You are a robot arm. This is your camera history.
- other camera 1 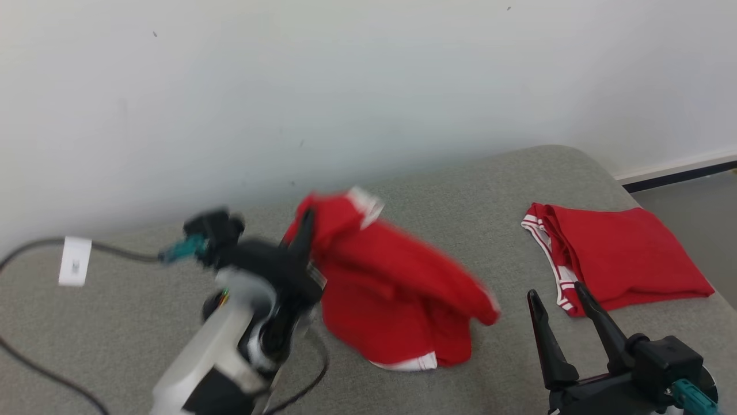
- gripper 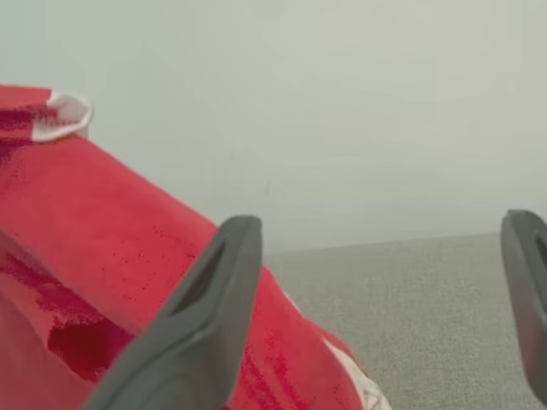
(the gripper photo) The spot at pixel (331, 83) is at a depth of 65.8cm.
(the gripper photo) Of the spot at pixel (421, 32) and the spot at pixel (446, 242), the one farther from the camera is the spot at pixel (421, 32).
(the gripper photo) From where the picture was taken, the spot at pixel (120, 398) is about 7.8cm away.
